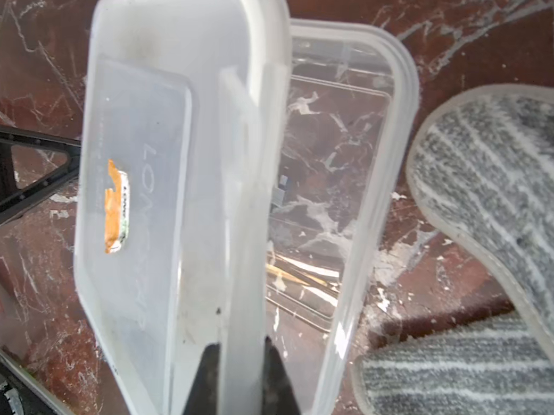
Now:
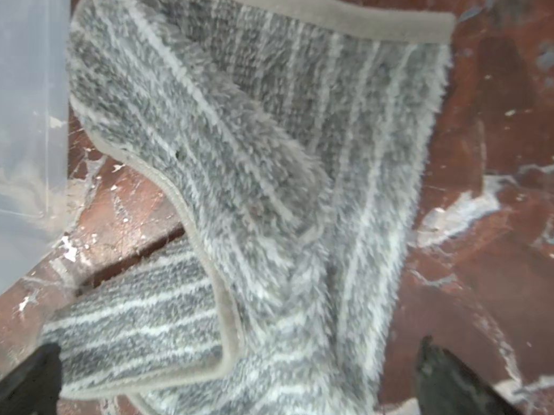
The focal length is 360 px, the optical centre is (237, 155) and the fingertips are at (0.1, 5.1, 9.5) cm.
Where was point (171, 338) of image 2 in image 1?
[494, 409]
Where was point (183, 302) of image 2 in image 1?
[513, 377]
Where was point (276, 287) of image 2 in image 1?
out of view
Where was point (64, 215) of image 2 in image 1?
[384, 270]
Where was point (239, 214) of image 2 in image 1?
out of view
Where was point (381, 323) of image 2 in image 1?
out of view
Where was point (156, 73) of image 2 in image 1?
[527, 174]
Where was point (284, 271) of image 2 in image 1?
out of view
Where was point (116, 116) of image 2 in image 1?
[456, 200]
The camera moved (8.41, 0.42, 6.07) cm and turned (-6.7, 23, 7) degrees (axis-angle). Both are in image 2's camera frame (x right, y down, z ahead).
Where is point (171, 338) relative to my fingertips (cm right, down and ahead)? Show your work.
Match in image 1: (494, 409)
Lens distortion: small
Without the rotation = (494, 409) rotated by (6.7, -23, -7) degrees = (328, 297)
Shift in x = 328 - 171 = 157 px
Pixels from centre = 328 - 237 = 91 px
Depth = (focal length · move right - pixels from centre · move ahead) / shift = (360 · 8.41 - 91 · 6.07) / 157 = (3027.6 - 552.37) / 157 = 2475.23 / 157 = 15.8 cm
Right of the camera ≈ -2.9 cm
Down from the camera ≈ 7.5 cm
Offset = (right, down, depth) - fingertips = (-2.9, 7.5, 15.8) - (0.1, 5.1, 9.5) = (-3.0, 2.4, 6.3) cm
Is that point where the fingertips would close? no
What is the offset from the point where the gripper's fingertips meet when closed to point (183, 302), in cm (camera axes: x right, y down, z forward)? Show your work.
Match in image 1: (513, 377)
Lens distortion: small
Without the rotation = (513, 377) rotated by (6.7, -23, -7) degrees = (338, 269)
Shift in x = 338 - 183 = 155 px
Pixels from centre = 338 - 237 = 101 px
Depth = (focal length · move right - pixels from centre · move ahead) / shift = (360 · 8.41 - 101 · 6.07) / 155 = (3027.6 - 613.07) / 155 = 2414.53 / 155 = 15.6 cm
Right of the camera ≈ -2.3 cm
Down from the camera ≈ 6.0 cm
Offset = (right, down, depth) - fingertips = (-2.3, 6.0, 15.6) - (0.1, 5.1, 9.5) = (-2.4, 0.9, 6.1) cm
Is that point where the fingertips would close? no
